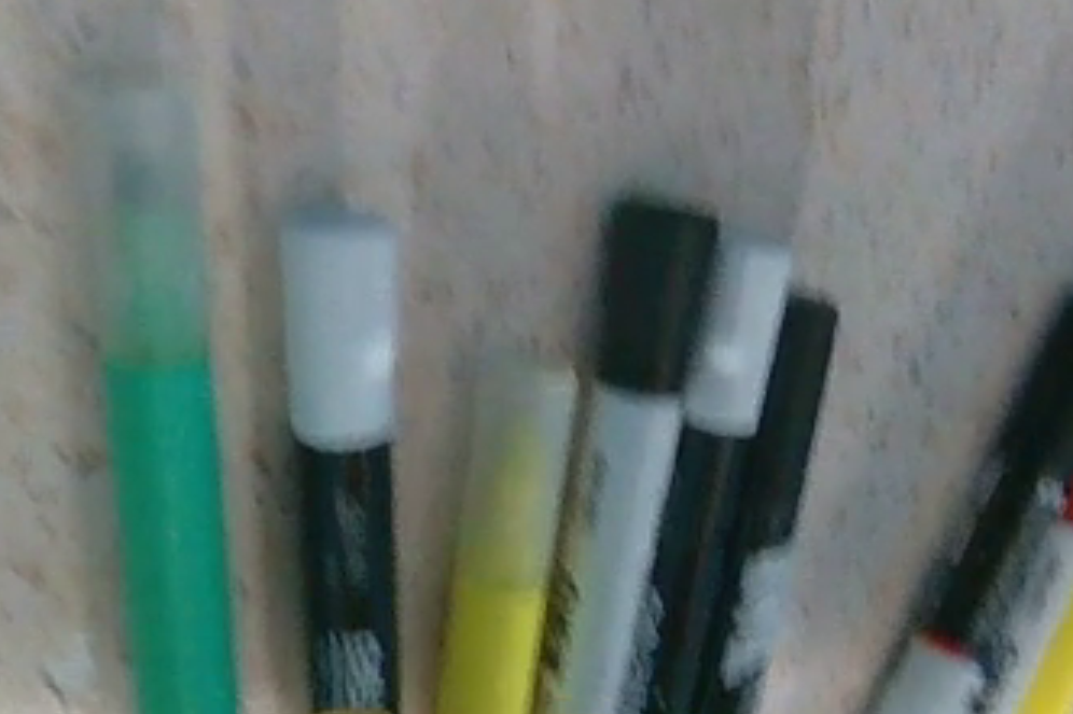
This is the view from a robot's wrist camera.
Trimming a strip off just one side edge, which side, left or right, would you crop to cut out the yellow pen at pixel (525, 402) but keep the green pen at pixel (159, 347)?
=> right
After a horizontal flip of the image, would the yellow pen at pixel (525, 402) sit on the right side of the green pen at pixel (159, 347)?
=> no
